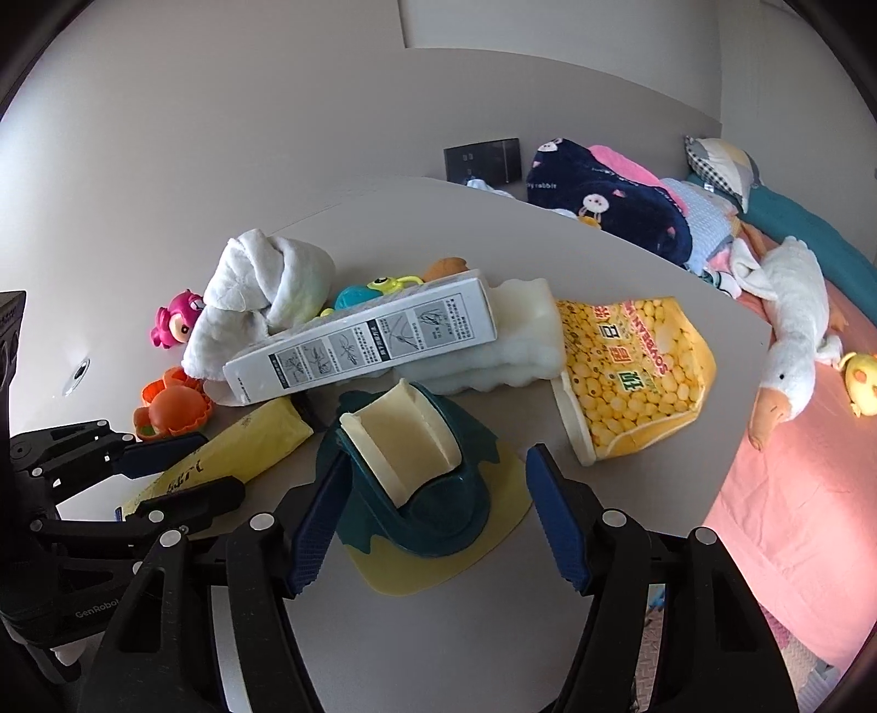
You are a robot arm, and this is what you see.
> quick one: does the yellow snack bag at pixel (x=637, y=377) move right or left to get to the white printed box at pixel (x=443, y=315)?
left
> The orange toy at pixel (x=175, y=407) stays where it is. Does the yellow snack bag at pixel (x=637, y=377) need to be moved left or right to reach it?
left
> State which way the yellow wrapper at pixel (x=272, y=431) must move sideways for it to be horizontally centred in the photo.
right
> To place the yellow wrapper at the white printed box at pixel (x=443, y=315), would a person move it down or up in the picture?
up
